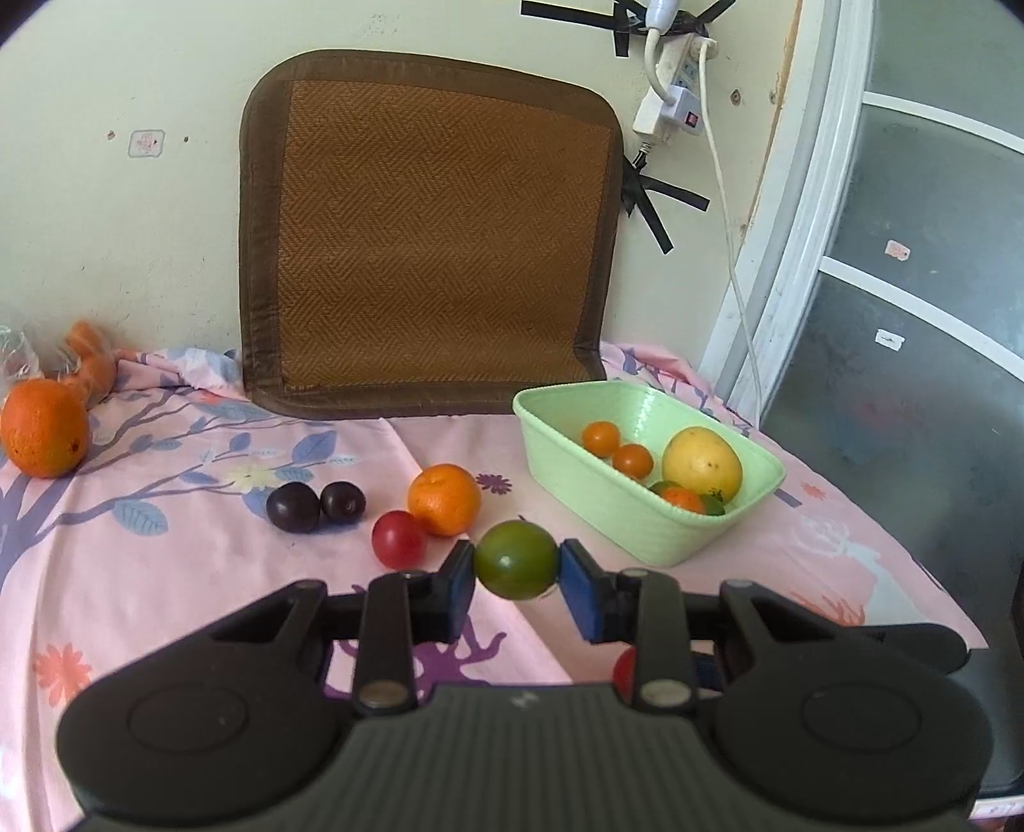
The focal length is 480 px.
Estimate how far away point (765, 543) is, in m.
0.331
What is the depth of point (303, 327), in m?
0.399
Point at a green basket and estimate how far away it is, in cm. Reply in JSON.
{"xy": [648, 527], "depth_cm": 26.2}
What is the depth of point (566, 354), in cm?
54.3
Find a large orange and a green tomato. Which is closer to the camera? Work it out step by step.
Large orange: pixel (446, 492), depth ≈ 25.0 cm
Green tomato: pixel (517, 555), depth ≈ 14.5 cm
Depths: 14.5 < 25.0
Answer: green tomato
